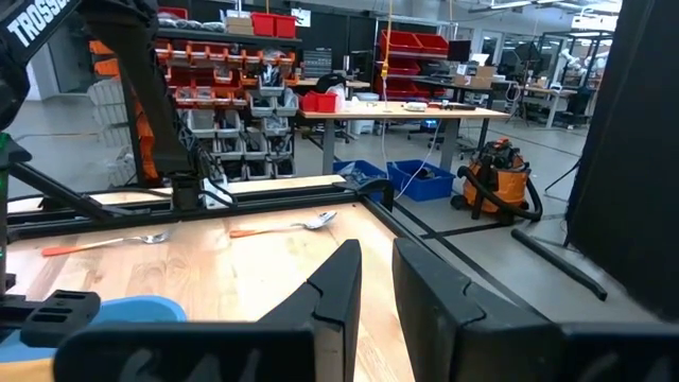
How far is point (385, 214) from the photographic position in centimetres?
68.1

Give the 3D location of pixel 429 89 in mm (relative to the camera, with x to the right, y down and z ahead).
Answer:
(962, -1128, 3735)

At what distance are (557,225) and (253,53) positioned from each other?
2516 millimetres

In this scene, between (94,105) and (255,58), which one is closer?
(255,58)

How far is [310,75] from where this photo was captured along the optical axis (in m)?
3.90

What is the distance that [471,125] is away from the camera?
447.2 cm

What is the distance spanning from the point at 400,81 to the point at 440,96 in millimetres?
483

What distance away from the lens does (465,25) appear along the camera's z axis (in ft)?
15.96

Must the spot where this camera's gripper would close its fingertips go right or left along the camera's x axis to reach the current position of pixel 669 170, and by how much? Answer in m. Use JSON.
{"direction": "right", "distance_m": 1.600}

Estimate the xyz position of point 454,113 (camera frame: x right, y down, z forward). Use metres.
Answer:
(0.903, -0.634, 2.715)

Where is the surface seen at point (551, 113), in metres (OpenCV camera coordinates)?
(3.097, -1.174, 4.993)

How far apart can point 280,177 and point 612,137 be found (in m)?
2.07

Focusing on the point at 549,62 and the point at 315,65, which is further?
the point at 549,62

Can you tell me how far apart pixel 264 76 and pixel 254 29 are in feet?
0.91

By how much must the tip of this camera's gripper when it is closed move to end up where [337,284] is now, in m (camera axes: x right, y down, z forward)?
(-0.011, 0.001, -0.038)

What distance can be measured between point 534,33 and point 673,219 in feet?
14.22

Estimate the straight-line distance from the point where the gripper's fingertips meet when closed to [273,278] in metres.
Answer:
0.42

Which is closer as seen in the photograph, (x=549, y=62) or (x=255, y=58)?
(x=255, y=58)

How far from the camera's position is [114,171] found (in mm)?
2543

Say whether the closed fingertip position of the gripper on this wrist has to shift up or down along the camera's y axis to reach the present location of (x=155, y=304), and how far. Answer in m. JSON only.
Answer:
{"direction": "down", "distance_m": 0.120}

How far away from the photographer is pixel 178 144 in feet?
1.90

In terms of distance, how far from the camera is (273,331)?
0.03 m

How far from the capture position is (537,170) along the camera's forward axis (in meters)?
3.49

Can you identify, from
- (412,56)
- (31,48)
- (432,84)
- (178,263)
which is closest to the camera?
(31,48)

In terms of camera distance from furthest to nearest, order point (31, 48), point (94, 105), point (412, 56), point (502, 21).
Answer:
point (502, 21)
point (412, 56)
point (94, 105)
point (31, 48)

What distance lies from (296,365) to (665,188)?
2.30 m

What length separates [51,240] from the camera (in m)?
0.55
